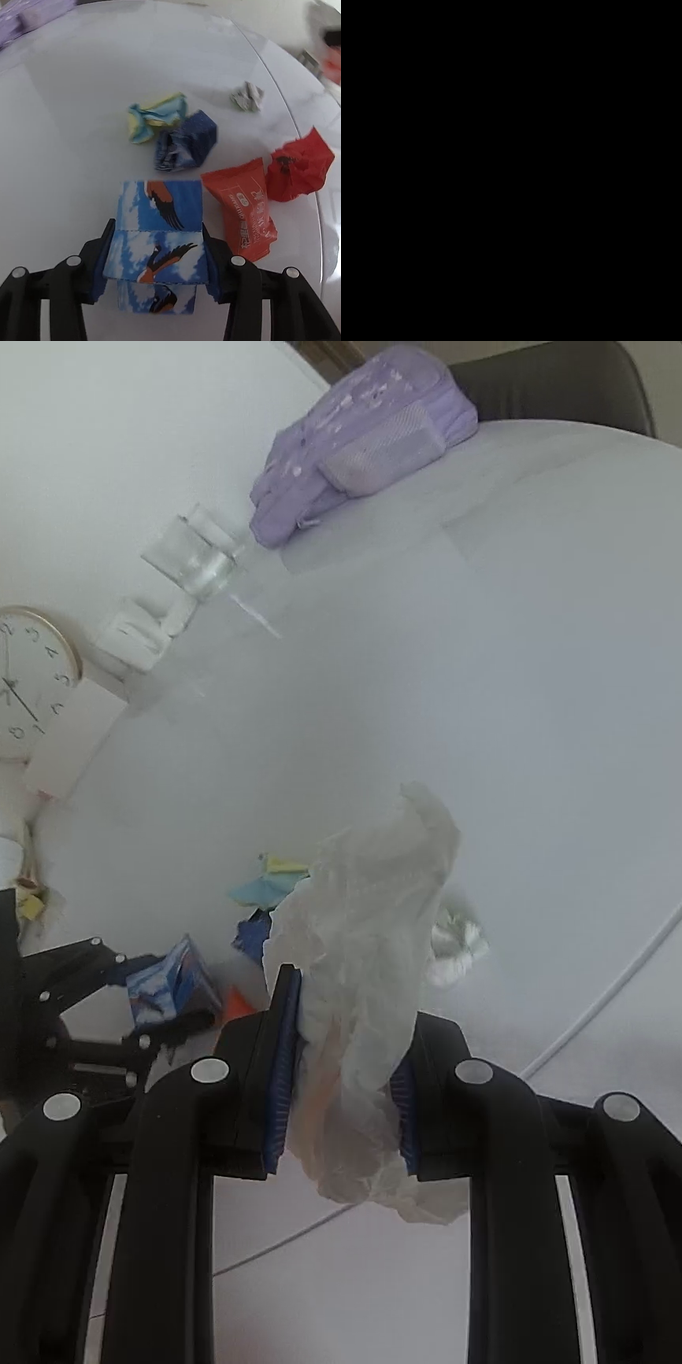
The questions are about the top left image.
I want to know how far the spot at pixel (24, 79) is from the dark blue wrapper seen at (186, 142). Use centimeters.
Around 26.5 cm

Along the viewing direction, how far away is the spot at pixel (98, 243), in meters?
Around 0.086 m

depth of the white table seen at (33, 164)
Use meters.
Around 0.146 m

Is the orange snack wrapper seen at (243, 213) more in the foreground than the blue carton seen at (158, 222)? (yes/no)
No

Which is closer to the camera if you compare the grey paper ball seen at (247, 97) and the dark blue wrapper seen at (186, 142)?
The dark blue wrapper

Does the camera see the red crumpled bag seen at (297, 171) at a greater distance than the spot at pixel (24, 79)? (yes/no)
No

